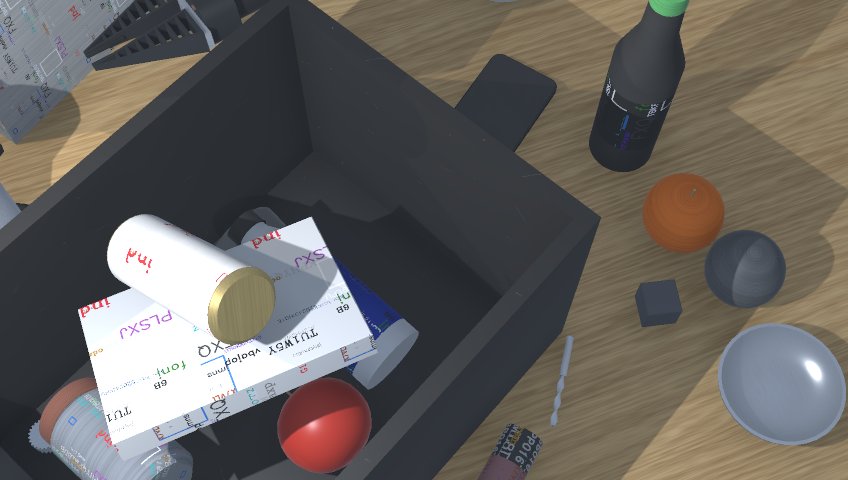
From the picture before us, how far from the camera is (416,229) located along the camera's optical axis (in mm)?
961

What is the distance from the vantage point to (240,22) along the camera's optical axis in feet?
3.088

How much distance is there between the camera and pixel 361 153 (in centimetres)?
92.2

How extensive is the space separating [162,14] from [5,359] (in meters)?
0.330

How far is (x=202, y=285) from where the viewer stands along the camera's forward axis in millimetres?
680

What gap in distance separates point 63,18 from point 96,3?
1.59 inches

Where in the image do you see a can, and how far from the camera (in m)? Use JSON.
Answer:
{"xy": [192, 278], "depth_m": 0.688}

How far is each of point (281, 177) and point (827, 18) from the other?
0.571 meters

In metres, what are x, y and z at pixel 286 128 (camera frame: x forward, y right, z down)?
(0.933, -0.120, -0.097)

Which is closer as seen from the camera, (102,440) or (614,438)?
(102,440)

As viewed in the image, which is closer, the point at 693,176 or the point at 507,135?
the point at 693,176

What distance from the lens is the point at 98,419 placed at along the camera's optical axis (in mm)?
793

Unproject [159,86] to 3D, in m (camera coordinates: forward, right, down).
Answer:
(1.038, -0.257, -0.149)

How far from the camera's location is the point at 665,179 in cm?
93.6

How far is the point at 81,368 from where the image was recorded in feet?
2.985

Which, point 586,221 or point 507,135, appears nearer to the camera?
point 586,221

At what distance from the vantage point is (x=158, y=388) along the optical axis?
2.349 ft

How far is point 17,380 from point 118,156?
0.707 ft
